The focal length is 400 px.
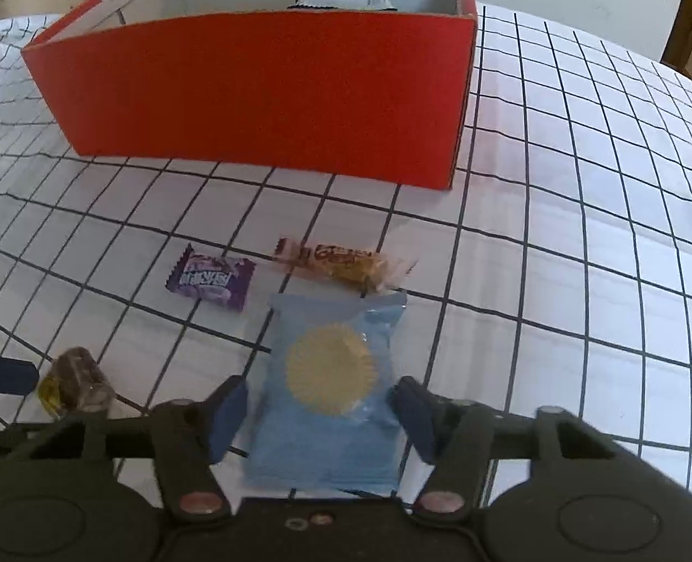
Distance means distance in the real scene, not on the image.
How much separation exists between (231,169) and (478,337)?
175mm

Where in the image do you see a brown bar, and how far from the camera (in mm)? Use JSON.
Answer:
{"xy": [338, 265], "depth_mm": 190}

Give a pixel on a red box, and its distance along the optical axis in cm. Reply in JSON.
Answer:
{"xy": [250, 84], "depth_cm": 18.4}

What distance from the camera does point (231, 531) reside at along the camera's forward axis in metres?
0.049

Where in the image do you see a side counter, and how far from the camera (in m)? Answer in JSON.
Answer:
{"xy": [43, 1], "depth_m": 0.472}

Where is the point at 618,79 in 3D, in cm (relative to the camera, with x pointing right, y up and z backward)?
(28.5, 20.9, -31.7)

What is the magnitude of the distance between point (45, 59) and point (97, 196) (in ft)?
0.345

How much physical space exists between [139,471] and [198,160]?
193 mm

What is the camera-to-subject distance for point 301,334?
0.509 feet

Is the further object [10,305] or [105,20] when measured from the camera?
[105,20]

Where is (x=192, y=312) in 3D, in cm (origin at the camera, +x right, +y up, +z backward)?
(-7.5, -1.5, -19.1)

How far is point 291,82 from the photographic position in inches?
7.05

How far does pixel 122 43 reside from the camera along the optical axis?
16.5cm

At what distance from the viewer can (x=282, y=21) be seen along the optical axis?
0.483 ft

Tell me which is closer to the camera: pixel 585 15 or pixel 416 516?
pixel 416 516

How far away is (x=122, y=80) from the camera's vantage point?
0.623 feet

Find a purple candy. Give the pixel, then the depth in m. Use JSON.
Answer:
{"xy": [211, 276], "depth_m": 0.189}

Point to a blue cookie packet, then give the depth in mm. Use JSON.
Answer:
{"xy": [333, 387], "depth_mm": 141}

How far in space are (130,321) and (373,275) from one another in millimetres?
125

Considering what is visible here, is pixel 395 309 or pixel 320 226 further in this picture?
pixel 320 226

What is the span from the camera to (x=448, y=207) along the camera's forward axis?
0.222m

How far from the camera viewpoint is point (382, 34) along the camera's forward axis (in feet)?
0.480
